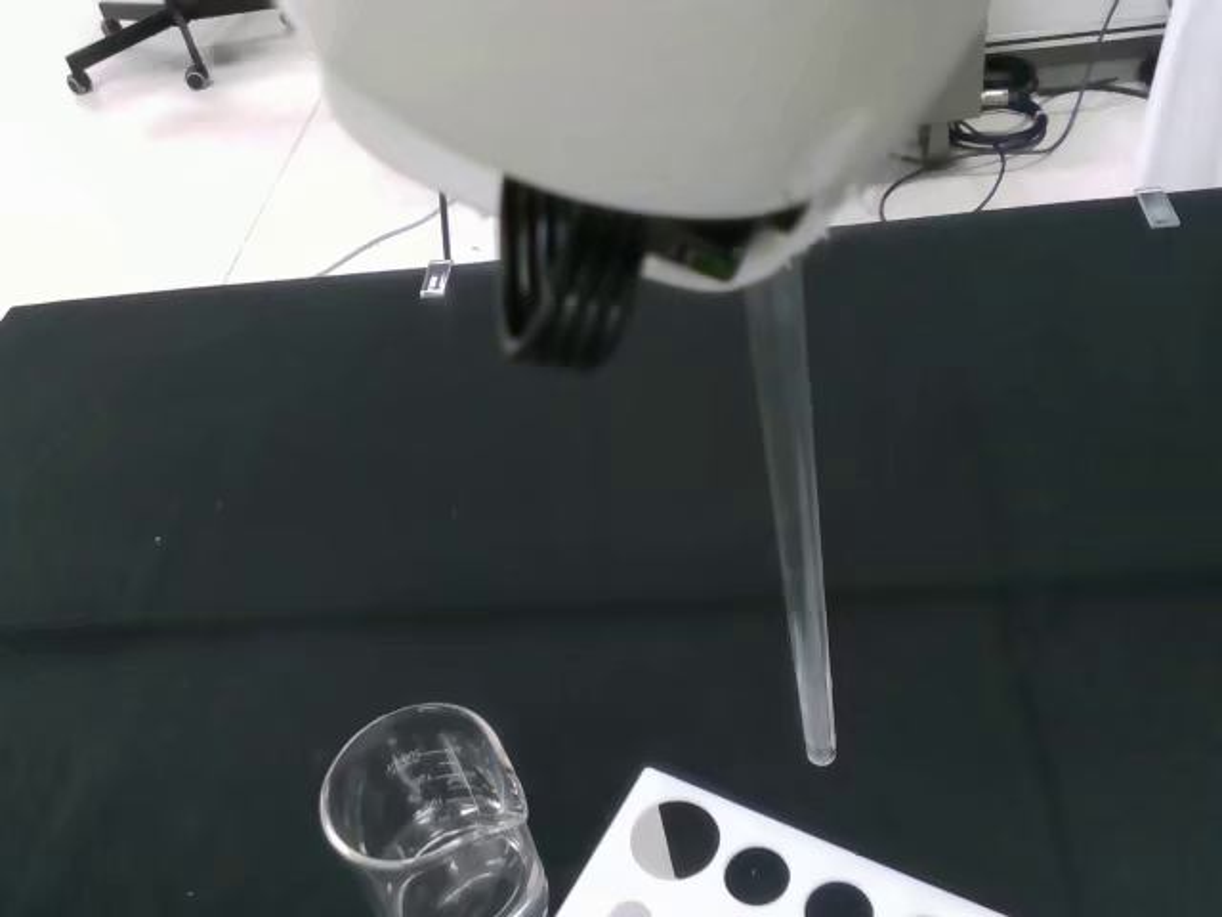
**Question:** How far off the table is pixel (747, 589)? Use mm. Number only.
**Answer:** 0

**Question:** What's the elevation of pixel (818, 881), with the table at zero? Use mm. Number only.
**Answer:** 88

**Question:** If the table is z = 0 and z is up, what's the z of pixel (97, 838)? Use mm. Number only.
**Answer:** 0

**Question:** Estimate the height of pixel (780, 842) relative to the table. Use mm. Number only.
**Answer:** 87

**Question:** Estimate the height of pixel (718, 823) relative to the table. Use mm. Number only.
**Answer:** 86

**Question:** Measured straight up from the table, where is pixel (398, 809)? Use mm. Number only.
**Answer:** 50

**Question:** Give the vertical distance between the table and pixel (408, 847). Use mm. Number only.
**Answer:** 28

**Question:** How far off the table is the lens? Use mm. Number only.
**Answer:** 453

